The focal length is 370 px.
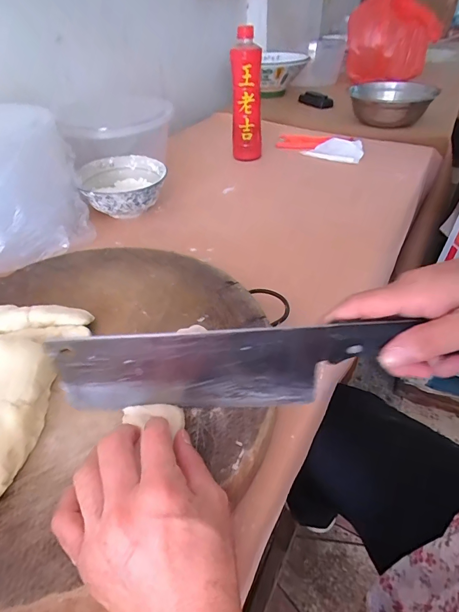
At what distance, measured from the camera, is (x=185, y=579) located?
0.182 metres

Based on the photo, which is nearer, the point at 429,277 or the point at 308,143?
the point at 429,277

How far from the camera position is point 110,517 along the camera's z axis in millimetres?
191

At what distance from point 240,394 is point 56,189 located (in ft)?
1.344

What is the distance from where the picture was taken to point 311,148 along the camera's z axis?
825mm

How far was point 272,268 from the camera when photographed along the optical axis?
1019mm

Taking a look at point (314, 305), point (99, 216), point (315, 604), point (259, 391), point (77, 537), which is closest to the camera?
point (77, 537)

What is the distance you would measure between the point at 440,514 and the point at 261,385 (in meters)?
0.303

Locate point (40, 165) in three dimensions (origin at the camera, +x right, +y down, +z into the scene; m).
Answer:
(-0.245, -0.182, 0.480)

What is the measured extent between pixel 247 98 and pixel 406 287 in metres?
0.637

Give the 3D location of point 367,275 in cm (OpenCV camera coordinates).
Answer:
(38.1, -8.5, 101.8)

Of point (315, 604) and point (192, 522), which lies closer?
point (192, 522)

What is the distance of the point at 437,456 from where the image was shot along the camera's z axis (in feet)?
1.369

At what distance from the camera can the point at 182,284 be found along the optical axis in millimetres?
413

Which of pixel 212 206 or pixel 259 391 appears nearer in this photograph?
pixel 259 391

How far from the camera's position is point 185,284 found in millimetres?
410

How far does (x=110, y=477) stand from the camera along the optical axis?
20.4 cm

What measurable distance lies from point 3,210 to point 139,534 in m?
0.423

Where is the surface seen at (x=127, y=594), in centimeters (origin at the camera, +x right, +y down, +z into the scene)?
(-5.1, 14.3, 18.4)

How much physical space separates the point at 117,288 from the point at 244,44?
0.541 meters

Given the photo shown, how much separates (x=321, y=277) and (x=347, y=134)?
0.365m

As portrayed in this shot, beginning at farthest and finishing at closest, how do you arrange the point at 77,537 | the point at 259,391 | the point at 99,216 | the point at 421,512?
the point at 99,216 > the point at 421,512 > the point at 259,391 > the point at 77,537

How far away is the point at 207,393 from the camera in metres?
0.272
